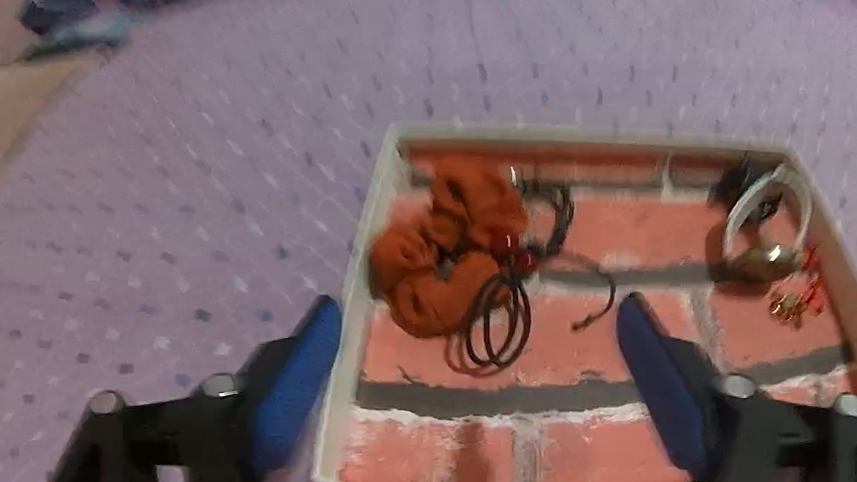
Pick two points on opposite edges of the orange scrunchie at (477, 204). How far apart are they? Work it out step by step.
Real size ≈ 10.3 cm
Opposite edges: (392, 316), (504, 178)
Size in the image = √((504 − 392)² + (316 − 178)²) = 178 px
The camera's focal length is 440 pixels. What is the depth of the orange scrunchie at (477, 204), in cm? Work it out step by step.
Distance = focal length × real size / size in the image = 440 × 10.3 / 178 = 25.5 cm
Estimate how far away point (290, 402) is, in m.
0.08
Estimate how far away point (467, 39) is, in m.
0.49
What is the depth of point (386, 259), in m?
0.23
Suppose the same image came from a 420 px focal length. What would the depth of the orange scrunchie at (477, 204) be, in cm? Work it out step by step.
Distance = focal length × real size / size in the image = 420 × 10.3 / 178 = 24.3 cm
